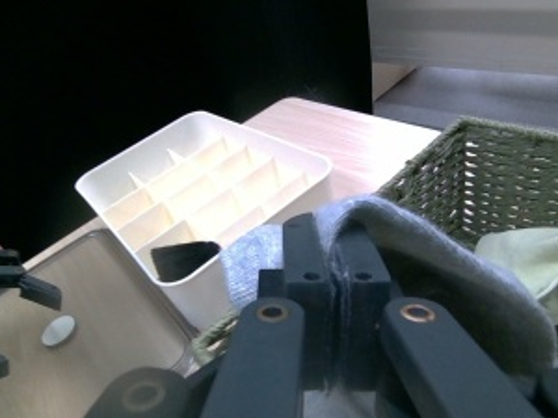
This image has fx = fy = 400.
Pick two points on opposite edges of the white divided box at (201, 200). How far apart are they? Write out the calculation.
True size ≈ 20.1 cm
Edges: (136, 260), (272, 138)
Size in the image = √((272 - 136)² + (260 - 138)²) = 183 px
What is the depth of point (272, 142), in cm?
46.1
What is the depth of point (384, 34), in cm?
167.7
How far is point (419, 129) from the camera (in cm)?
53.1
